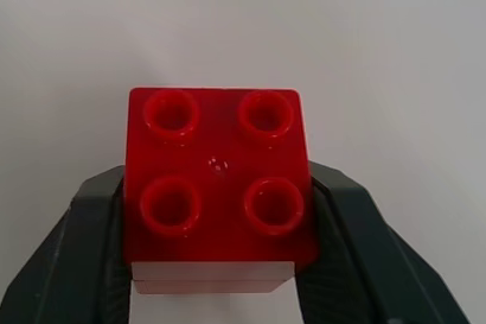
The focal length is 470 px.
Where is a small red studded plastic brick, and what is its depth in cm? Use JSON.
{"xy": [216, 189], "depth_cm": 7.8}
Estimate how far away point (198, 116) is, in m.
0.080
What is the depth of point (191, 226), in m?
0.073
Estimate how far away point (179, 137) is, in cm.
7.9
